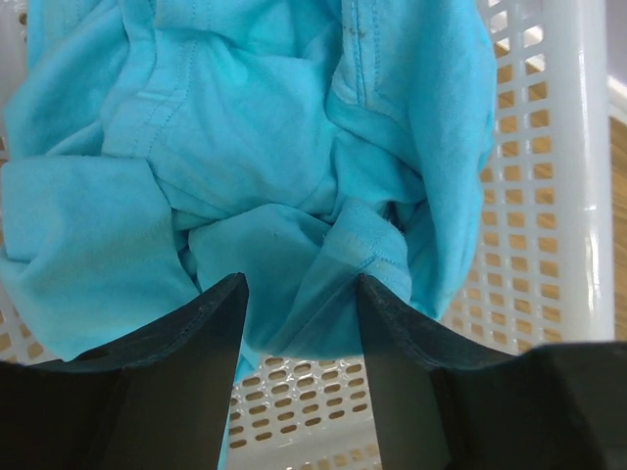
> From the camera, how far is the surface at (131, 440) in millimeters? Leave out the unit.
61
> From this vantage point, how far off is the surface at (488, 44) in millimeters? Leave out the unit.
135
> Give me the range from the camera to the surface at (313, 286). Give it in millimeters. Leave out the unit.
146
> What depth does the camera see the surface at (424, 116) at in millimeters? Leave out the unit.
140
> What's the camera depth reading for the surface at (269, 339) in millimeters? Leave out the unit.
156
> Depth estimate for the surface at (398, 310), please. Give it in millimeters. Leave out the unit.
102
> Compute the norm of the vector from the surface at (16, 290) to the surface at (424, 116). Give it in millimeters. Leave out the unit.
161
> What depth would a depth sensor at the camera report for the surface at (16, 290) in millimeters? Leave out the unit.
137
